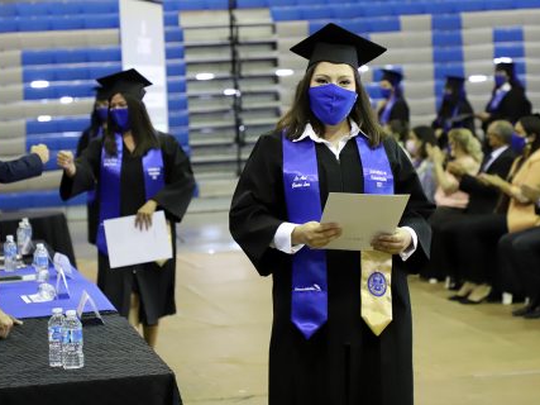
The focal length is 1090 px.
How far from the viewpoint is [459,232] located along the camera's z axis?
8964 mm

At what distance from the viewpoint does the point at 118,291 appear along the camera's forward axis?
241 inches

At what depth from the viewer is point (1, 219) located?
907 cm

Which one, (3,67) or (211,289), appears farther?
(3,67)

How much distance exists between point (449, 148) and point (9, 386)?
747cm

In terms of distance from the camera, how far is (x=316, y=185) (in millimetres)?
3354

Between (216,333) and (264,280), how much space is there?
2276 mm

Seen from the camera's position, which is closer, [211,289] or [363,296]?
[363,296]

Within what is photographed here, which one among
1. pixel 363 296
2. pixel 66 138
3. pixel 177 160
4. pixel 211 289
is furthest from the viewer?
pixel 66 138

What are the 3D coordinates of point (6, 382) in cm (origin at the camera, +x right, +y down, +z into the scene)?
(-75, 52, 313)

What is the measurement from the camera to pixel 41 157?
543 cm

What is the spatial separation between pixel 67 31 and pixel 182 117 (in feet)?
6.97

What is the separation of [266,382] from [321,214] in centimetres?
295

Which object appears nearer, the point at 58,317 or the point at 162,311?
the point at 58,317

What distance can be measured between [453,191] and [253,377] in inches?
141

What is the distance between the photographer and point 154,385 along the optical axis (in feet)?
10.4

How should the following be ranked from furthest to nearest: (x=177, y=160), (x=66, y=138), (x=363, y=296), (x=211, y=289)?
(x=66, y=138) > (x=211, y=289) > (x=177, y=160) > (x=363, y=296)

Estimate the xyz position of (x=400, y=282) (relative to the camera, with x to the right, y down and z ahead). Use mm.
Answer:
(410, 253, 3425)

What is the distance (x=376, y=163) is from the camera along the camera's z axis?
3.40 m

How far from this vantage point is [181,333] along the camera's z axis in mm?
7732

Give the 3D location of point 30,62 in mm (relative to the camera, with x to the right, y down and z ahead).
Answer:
(-3541, -2071, 16189)

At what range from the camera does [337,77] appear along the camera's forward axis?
340 centimetres

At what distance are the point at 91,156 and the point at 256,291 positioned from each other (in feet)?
11.1
